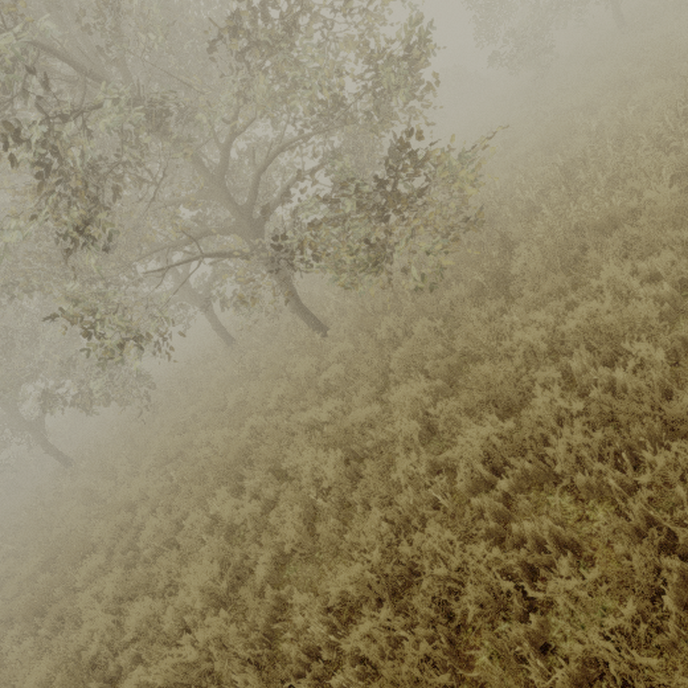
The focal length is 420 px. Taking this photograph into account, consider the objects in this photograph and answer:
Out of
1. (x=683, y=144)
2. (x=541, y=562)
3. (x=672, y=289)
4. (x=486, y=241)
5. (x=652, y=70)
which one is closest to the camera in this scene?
(x=541, y=562)

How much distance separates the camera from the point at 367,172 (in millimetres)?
11111

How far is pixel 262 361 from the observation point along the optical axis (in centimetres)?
1172

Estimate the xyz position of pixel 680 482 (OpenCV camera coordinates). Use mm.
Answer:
(2522, 1038, 3234)

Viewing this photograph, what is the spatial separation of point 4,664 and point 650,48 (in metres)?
19.8

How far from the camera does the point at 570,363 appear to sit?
4695 millimetres

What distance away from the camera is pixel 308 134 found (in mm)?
8455

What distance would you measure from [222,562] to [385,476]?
9.75 feet

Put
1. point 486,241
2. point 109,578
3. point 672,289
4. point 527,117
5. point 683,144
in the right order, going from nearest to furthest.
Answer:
point 672,289, point 683,144, point 109,578, point 486,241, point 527,117

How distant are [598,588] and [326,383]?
598cm

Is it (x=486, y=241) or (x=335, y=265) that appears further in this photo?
(x=486, y=241)

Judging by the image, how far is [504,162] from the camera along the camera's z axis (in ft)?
41.0

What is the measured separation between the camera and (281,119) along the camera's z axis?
1029 cm

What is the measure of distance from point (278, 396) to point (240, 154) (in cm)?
704

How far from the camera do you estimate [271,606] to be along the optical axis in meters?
4.95

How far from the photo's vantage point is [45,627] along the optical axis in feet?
25.4

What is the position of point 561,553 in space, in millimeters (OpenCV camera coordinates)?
(1663, 1606, 3281)

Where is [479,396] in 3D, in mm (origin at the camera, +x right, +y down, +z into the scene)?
(1596, 618, 5038)

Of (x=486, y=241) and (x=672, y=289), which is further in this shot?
(x=486, y=241)

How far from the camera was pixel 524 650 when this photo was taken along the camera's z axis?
2996 millimetres

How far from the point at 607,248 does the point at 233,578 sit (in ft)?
22.3

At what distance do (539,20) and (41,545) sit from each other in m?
25.3

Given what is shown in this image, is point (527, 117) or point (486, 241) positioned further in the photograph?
point (527, 117)
